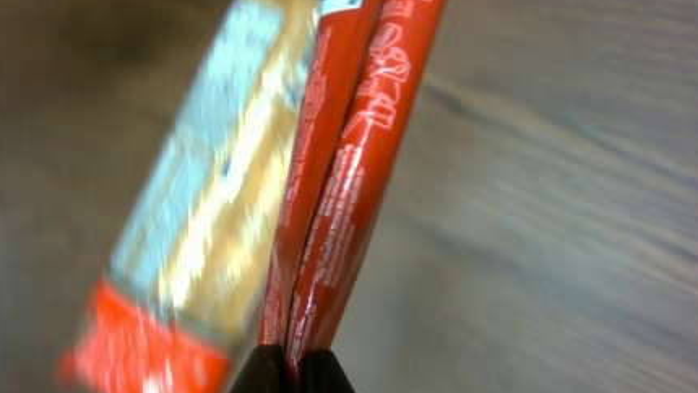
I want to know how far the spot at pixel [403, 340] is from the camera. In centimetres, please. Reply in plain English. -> The range from the camera to the spot at pixel [403, 340] is 25.7 cm.
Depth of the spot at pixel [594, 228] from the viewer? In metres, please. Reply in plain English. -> Measured from the camera, the spot at pixel [594, 228] is 0.249 m away.
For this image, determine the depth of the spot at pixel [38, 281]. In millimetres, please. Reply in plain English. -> The distance from the camera to the spot at pixel [38, 281] is 303 mm.
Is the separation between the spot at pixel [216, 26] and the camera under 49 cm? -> yes
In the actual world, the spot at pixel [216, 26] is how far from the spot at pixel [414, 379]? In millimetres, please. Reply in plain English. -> A string stretched from the spot at pixel [216, 26] to the spot at pixel [414, 379] would measure 223 mm.
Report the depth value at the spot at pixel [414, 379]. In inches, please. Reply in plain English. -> Relative to the camera, the spot at pixel [414, 379] sits at a depth of 10.0 in.
